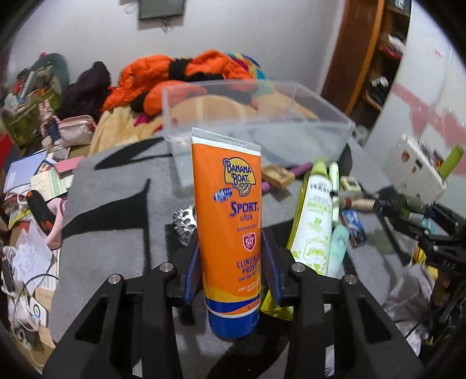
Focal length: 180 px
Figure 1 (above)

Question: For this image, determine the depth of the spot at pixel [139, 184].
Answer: 0.19 m.

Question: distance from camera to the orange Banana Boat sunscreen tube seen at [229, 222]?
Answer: 0.09 m.

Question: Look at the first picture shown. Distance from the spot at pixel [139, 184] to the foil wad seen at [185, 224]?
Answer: 0.08 m.

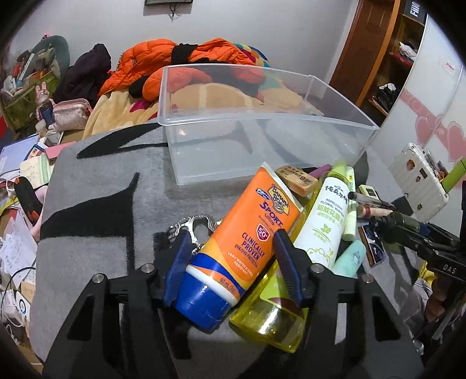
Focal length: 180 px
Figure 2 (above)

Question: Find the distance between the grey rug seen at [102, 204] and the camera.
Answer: 0.13 m.

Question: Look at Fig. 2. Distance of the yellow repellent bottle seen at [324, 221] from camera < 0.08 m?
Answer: No.

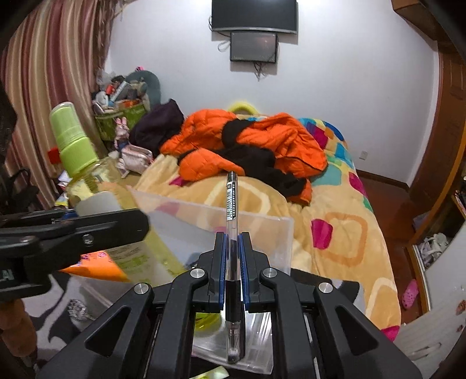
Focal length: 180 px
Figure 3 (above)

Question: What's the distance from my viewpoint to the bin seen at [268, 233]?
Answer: 0.21 m.

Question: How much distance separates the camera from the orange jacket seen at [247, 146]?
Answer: 0.53 m.

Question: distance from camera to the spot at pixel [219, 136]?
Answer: 0.66 m.

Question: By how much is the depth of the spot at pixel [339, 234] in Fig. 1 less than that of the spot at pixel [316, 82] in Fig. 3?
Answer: 1.05 m.

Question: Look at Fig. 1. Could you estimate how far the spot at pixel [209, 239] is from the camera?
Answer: 0.09 m.

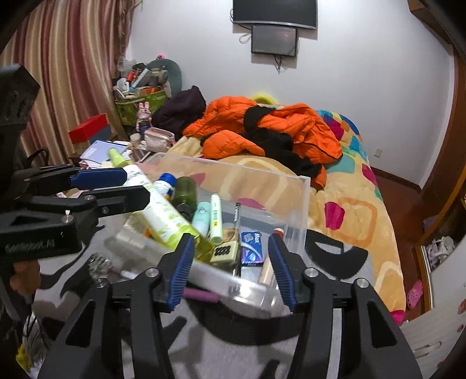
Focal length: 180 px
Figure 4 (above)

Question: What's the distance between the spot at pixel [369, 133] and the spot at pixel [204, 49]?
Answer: 1.82 m.

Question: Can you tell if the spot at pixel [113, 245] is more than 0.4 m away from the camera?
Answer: No.

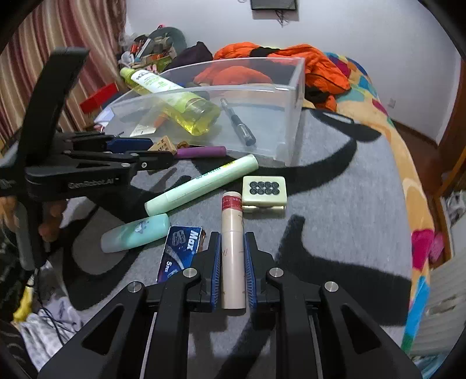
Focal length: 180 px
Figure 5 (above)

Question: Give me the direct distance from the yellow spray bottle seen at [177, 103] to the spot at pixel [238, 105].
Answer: 0.06 m.

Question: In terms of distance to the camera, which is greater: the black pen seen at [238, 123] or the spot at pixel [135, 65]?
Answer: The spot at pixel [135, 65].

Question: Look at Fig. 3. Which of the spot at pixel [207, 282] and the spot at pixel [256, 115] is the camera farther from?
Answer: The spot at pixel [256, 115].

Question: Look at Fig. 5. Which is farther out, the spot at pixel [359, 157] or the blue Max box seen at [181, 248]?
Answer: The spot at pixel [359, 157].

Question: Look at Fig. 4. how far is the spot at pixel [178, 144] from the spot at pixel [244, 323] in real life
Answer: 0.78 m.

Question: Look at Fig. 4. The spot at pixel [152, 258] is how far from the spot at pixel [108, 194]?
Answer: 0.14 m.

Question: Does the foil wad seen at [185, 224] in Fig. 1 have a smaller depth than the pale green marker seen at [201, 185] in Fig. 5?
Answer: No.

